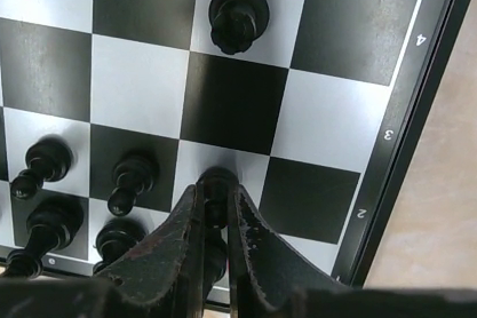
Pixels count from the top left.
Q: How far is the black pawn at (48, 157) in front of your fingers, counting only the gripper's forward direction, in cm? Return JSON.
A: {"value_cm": 1.3}
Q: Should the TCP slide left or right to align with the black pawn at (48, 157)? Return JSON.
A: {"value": "left"}
